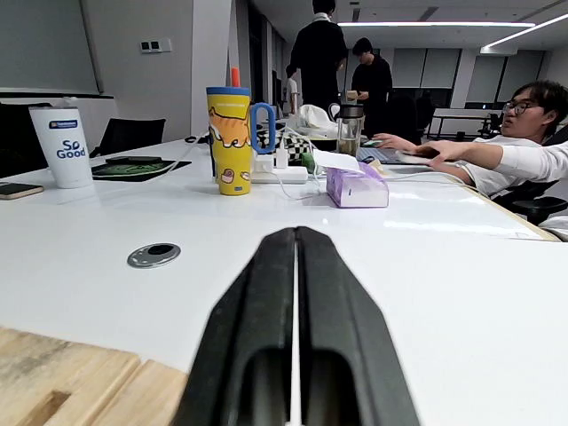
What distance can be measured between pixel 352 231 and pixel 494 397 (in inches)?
10.32

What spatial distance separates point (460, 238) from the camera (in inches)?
15.26

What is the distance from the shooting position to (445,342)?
0.212m

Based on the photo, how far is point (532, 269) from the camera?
310mm

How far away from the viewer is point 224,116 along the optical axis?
1.676 ft

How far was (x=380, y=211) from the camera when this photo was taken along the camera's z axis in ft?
1.617

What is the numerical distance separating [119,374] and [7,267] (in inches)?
10.38

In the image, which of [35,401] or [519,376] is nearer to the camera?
[35,401]

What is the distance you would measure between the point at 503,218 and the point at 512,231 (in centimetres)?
5.8

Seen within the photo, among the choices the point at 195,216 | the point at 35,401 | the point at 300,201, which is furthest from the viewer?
the point at 300,201

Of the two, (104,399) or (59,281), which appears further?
(59,281)

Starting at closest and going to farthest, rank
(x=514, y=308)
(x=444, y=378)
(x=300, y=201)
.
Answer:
(x=444, y=378)
(x=514, y=308)
(x=300, y=201)

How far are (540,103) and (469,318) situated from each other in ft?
3.961

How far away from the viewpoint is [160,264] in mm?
310

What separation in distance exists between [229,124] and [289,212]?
8.20 inches

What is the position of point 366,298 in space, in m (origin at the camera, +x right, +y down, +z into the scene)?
(0.020, 0.019, 0.069)

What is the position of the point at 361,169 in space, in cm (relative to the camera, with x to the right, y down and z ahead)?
(13.9, -10.5, 51.8)

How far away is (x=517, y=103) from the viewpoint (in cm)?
103.9

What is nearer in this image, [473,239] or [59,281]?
[59,281]

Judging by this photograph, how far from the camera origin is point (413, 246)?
365 millimetres

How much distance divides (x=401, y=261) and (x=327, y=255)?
0.912 feet

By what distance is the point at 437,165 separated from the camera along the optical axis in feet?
2.836

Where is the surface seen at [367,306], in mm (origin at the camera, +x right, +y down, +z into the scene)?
(20, 20, 67)
